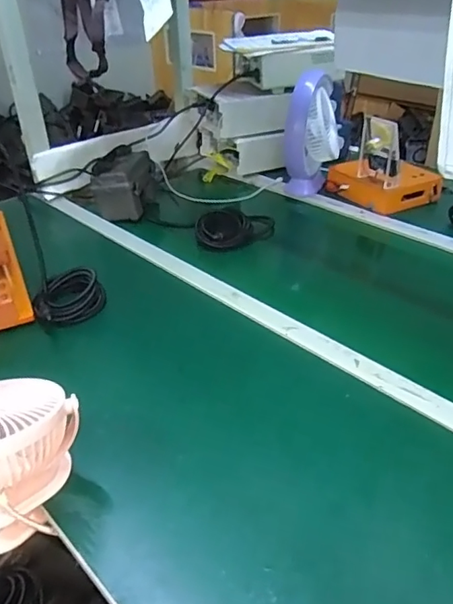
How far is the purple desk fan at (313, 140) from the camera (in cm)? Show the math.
Edge pixels: (317, 69), (311, 196)
Real span ≈ 29.8 cm
Apparent span = √((317 - 311)² + (196 - 69)²) = 127 px
Focal length ≈ 510 px
Depth = focal length · real span / apparent span = 510 · 29.8 / 127 = 119.7 cm
